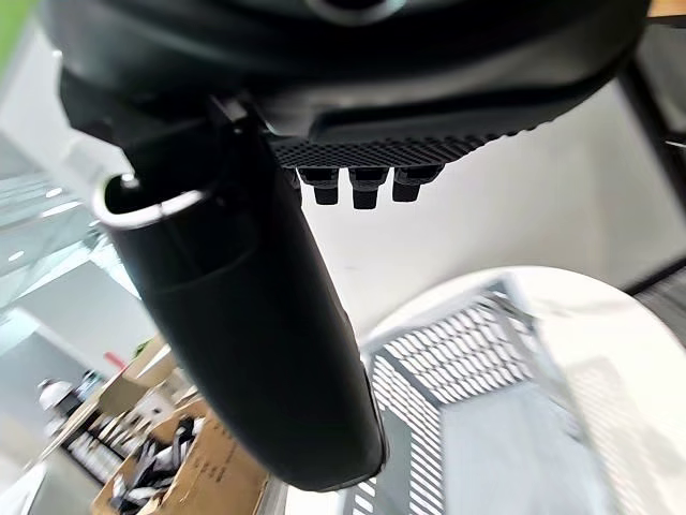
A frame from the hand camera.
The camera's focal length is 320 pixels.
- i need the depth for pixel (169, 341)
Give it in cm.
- approximately 6.1 centimeters
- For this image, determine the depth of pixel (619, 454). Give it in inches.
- approximately 14.5 inches
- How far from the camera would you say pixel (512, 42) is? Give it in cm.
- approximately 4.3 centimeters
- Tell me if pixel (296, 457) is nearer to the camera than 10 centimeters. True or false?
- true
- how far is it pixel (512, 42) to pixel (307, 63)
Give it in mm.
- approximately 28 millimeters
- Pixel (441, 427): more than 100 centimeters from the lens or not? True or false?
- false
